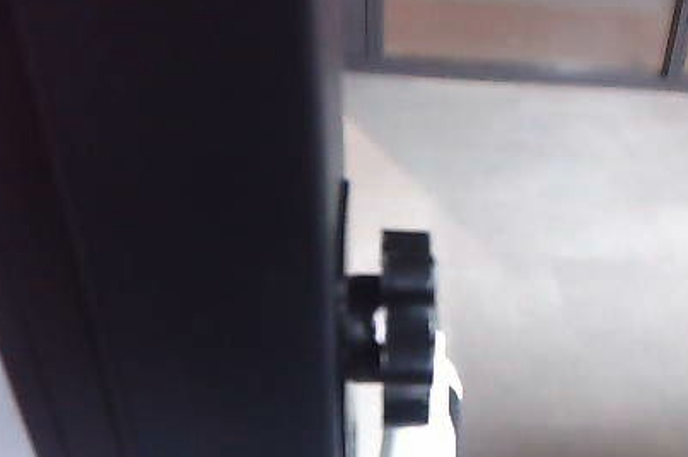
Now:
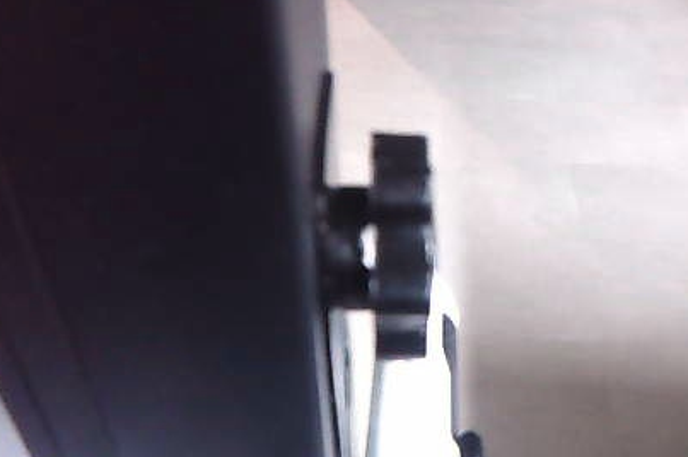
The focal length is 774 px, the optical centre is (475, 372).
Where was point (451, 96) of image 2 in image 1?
[437, 195]
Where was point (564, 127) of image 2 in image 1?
[546, 223]
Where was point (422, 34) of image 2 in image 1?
[410, 139]
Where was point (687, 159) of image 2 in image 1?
[664, 252]
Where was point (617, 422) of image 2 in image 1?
out of view
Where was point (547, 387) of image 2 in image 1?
out of view
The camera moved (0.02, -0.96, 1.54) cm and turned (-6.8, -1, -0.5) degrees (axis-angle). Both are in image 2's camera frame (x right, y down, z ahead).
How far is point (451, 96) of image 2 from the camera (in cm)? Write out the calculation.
In image 1: (437, 195)
Lens distortion: small
Without the rotation = (437, 195) rotated by (6.8, 1, 0.5) degrees = (451, 95)
Disparity in y = 95 - 96 = -1 px, too small to triangulate
Depth by eye ≈ 196.1 cm
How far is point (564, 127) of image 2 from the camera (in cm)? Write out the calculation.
In image 1: (546, 223)
Lens distortion: small
Without the rotation = (546, 223) rotated by (6.8, 1, 0.5) degrees = (564, 125)
Disparity in y = 125 - 127 = -2 px, too small to triangulate
Depth by eye ≈ 191.0 cm
